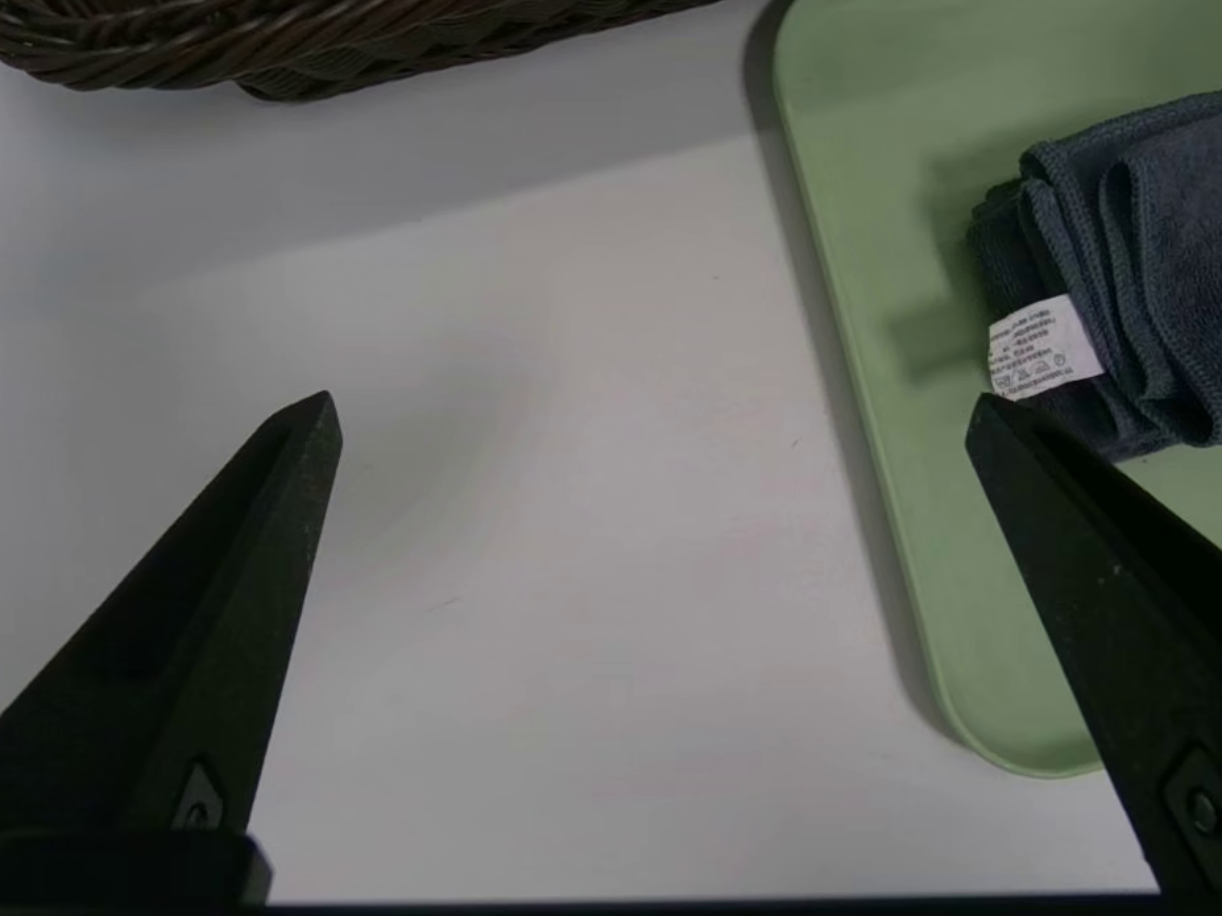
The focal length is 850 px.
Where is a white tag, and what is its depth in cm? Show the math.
Position in the image: (1040, 344)
Opposite edges: (988, 363), (1084, 333)
Apparent size = √((1084 - 988)² + (363 - 333)²) = 101 px
True size ≈ 2.9 cm
Depth = focal length · true size / apparent size = 850 · 2.9 / 101 = 24.4 cm
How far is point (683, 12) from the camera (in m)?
0.293
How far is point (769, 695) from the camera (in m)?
0.275
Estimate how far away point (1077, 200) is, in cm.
24.2
